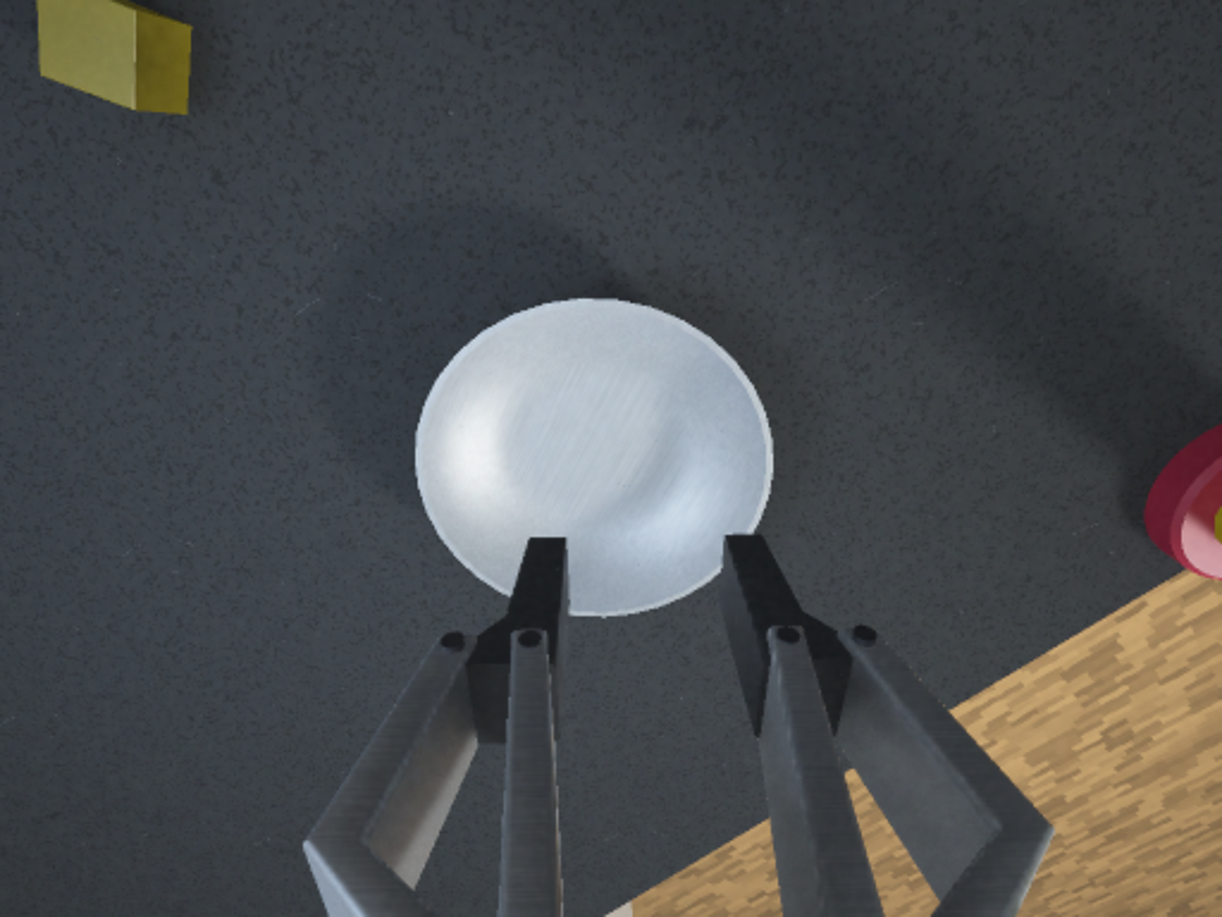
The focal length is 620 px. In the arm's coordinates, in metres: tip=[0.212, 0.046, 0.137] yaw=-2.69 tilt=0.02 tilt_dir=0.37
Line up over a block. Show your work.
Block: at (115, 53)
Where the gripper would land: (630, 382)
Gap right in the picture ≈ -0.180 m
Gap up in the picture ≈ 0.129 m
Picture right, in the arm's axes = (cos(yaw), sin(yaw)) = (cos(-2.69), sin(-2.69)) = (-0.900, -0.436)
Picture up, in the arm's axes = (-sin(yaw), cos(yaw)) = (0.436, -0.900)
Move = gap right · picture right + gap up · picture up = -0.180 · (-0.900, -0.436) + 0.129 · (0.436, -0.900) = (0.218, -0.038) m
New position = tip + move = (0.212, 0.046) + (0.218, -0.038) = (0.430, 0.008) m
Distance to move = √(0.218² + (-0.038)²) = 0.221 m
Already lined up (within 0.02 m)? 0.221 ≥ 0.02, so no
